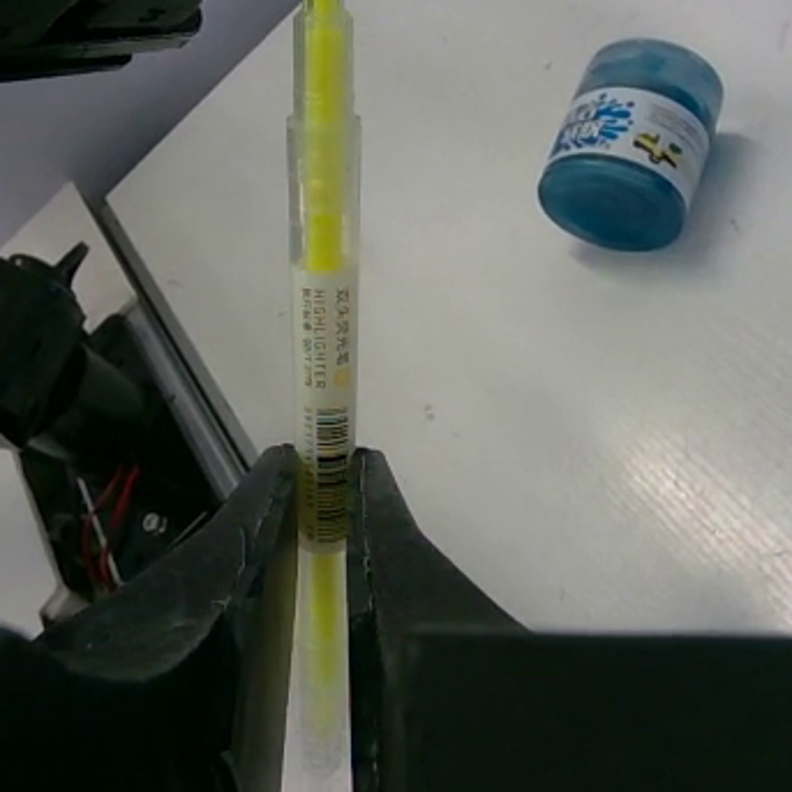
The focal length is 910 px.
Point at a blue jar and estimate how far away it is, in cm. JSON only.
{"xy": [633, 142], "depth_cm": 36.8}
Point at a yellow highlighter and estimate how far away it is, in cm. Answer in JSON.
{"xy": [326, 125], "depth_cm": 12.1}
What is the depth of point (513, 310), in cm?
43.5
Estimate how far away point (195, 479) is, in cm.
48.4
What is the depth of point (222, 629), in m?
0.077
